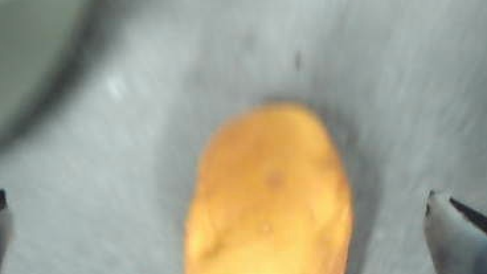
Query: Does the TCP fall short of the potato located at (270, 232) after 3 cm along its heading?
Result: yes
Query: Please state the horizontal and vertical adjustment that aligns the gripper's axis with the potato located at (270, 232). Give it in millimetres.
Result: Aligning the claw with the potato located at (270, 232) in the end effector's frame takes 17 mm right and 45 mm down.
